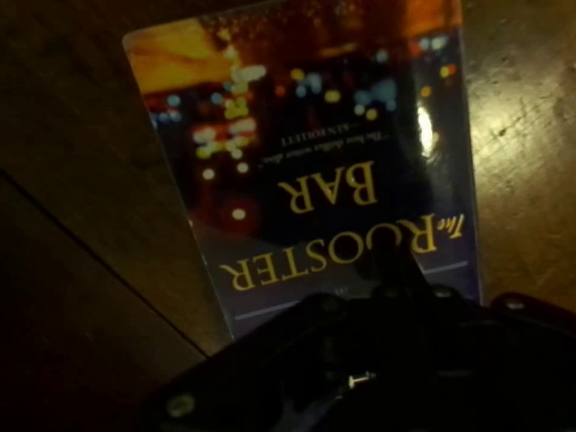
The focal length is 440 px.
What is the distance between the camera and pixel (138,246), in inches? Number only.
Answer:
7.6
How far is pixel (89,150) from where the picture was taken, in inches? Number only.
Answer:
7.0
Depth to pixel (446,254), please. Give it in inches. Number only.
Answer:
6.7
depth of pixel (230,240)
Give it in inches. Number only.
Answer:
6.9
Find the depth of pixel (135,168). Give it in inches. Number only.
Answer:
7.1
Range to pixel (152,114), in inches? Number only.
Answer:
6.4
Range to pixel (483,165), in inches? Number only.
Answer:
7.3
